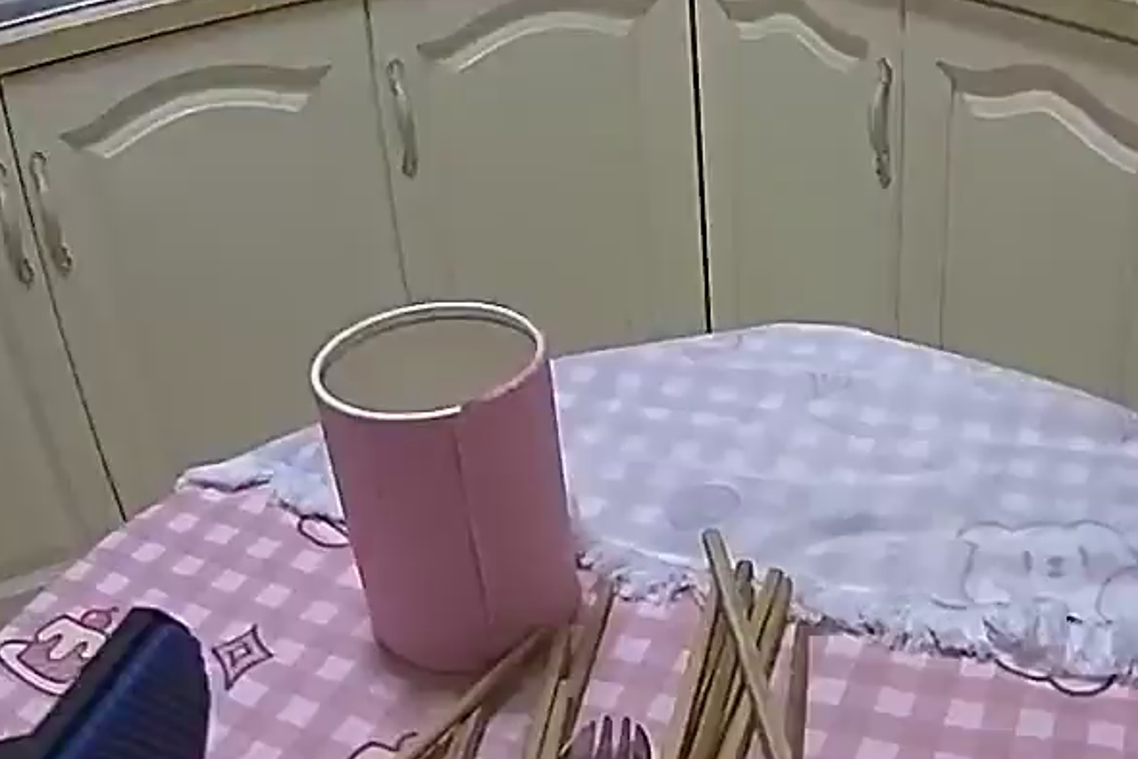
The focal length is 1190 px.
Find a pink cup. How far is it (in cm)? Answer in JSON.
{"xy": [493, 465], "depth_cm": 37.5}
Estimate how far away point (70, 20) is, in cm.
111.7
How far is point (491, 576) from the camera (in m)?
0.388
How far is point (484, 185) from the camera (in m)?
1.458
